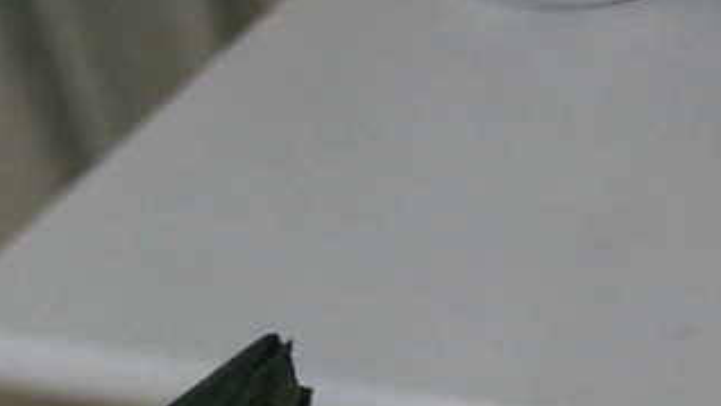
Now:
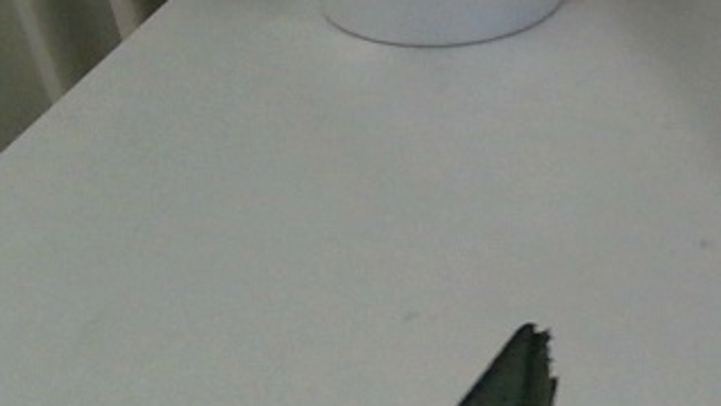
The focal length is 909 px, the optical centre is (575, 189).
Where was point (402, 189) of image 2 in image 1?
[542, 117]
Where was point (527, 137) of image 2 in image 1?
[650, 81]
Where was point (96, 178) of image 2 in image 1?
[277, 100]
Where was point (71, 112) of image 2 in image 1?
[249, 50]
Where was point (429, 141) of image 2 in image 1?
[563, 81]
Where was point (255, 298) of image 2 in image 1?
[423, 193]
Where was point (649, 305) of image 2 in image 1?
out of view
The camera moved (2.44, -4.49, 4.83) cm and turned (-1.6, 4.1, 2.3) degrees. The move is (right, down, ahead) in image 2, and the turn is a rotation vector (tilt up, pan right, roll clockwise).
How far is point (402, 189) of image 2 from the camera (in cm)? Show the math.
Same point in image 1: (542, 117)
Lens distortion: small
Without the rotation = (542, 117) rotated by (1.6, -4.1, -2.3) degrees = (473, 94)
Shift in y = 94 - 189 = -95 px
Pixels from centre = 94 - 189 = -95 px
Depth = (focal length * move down - pixels from centre * move ahead) / shift = (909 * (-4.49) - (-95) * 4.83) / (-95) = (-4081.41 - (-458.85)) / (-95) = -3622.56 / (-95) = 38.1 cm
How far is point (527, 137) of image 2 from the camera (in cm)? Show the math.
Same point in image 1: (650, 81)
Lens distortion: small
Without the rotation = (650, 81) rotated by (1.6, -4.1, -2.3) degrees = (580, 54)
Shift in y = 54 - 137 = -83 px
Pixels from centre = 54 - 189 = -135 px
Depth = (focal length * move down - pixels from centre * move ahead) / shift = (909 * (-4.49) - (-135) * 4.83) / (-83) = (-4081.41 - (-652.05)) / (-83) = -3429.36 / (-83) = 41.3 cm
